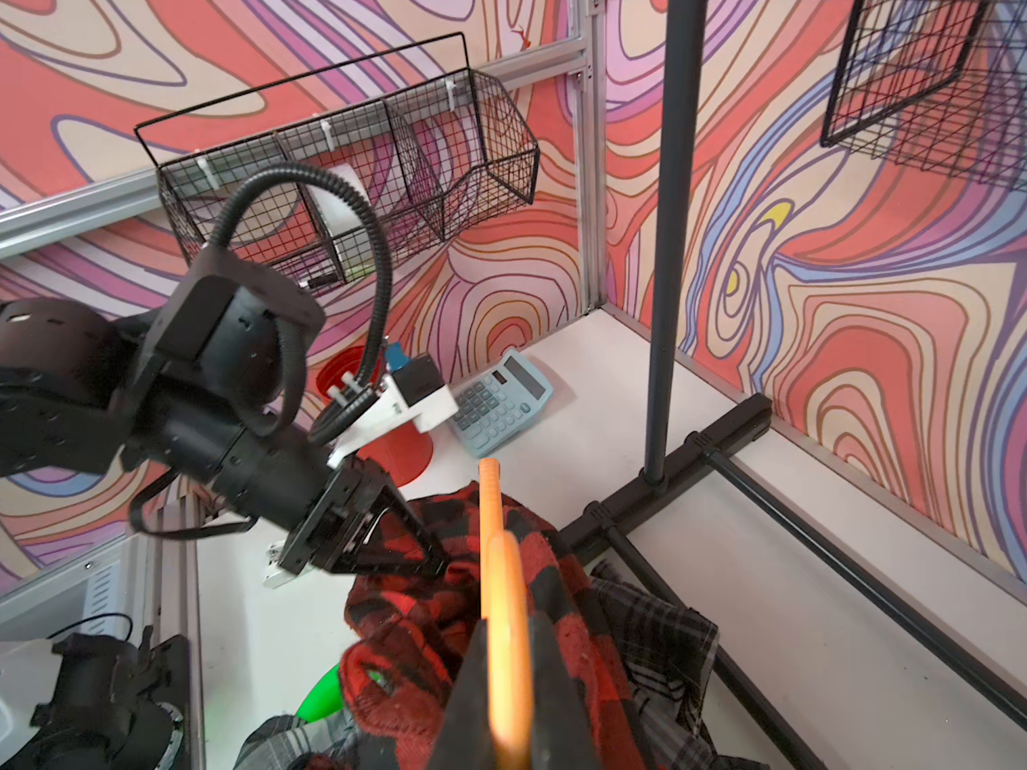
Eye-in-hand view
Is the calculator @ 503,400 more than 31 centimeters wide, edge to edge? No
